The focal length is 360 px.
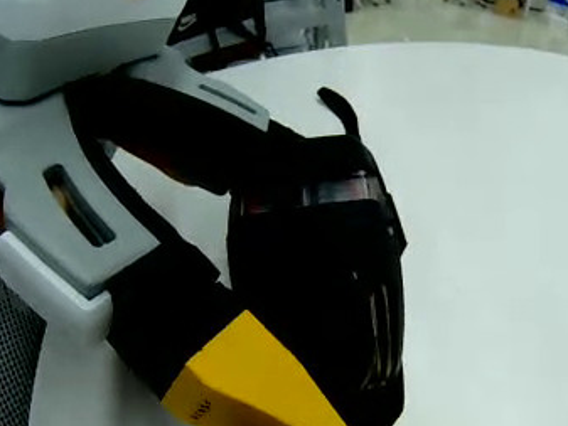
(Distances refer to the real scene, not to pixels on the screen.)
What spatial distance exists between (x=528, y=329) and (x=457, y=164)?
0.372ft

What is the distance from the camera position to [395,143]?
0.225m

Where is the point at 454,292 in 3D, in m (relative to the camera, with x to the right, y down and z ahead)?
(0.076, 0.035, 0.144)

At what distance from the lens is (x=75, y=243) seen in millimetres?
71

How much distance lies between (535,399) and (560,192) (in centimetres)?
13.3

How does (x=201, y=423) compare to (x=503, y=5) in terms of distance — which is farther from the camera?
(x=503, y=5)

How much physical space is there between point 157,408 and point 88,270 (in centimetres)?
10.3

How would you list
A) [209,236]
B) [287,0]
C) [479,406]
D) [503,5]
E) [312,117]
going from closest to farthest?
[479,406], [209,236], [312,117], [287,0], [503,5]

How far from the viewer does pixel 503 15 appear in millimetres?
2737

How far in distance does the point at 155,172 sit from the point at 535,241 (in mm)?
276

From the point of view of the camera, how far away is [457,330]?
0.131 meters

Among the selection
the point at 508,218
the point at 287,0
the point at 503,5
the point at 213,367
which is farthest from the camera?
the point at 503,5

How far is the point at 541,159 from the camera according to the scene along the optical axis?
0.631 ft

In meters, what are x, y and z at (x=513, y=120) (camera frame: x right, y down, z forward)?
(0.169, -0.078, 0.226)

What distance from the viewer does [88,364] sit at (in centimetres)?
15.9

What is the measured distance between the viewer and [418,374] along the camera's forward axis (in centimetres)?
12.3

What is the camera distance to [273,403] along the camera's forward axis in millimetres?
70

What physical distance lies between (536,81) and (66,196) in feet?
1.232

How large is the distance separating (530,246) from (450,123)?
117 mm

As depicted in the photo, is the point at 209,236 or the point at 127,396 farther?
the point at 209,236

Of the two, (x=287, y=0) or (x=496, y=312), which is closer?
(x=496, y=312)

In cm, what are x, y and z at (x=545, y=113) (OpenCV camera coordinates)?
(20.7, -9.2, 22.9)

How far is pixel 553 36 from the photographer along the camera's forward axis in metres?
2.352
